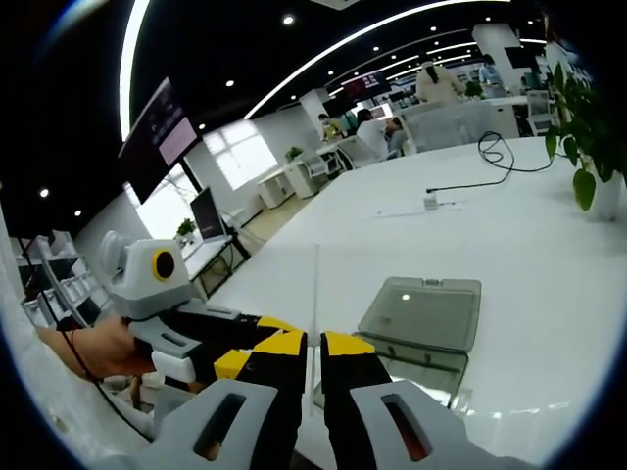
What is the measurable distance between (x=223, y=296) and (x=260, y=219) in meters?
4.358

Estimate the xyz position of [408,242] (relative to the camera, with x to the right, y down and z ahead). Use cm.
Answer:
(21.2, 0.7, 43.6)

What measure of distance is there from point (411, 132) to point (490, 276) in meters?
1.610

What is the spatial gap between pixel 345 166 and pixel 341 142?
1.644 meters

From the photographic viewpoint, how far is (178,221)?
3961 mm

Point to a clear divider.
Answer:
(315, 284)

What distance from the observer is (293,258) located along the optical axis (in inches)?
25.55

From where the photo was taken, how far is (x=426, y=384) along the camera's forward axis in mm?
182

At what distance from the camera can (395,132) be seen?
76.33 inches

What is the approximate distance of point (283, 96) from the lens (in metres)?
4.900

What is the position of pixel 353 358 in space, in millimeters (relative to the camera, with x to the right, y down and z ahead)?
(16, 51, 76)

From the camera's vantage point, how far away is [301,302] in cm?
45.3

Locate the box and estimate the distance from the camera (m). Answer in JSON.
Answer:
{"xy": [421, 313], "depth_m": 0.253}

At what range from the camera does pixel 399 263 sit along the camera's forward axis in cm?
39.7

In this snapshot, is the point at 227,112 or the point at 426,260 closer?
the point at 426,260

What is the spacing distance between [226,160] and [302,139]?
2.495 metres

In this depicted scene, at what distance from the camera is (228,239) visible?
826mm

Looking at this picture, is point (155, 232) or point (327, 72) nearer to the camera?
point (155, 232)
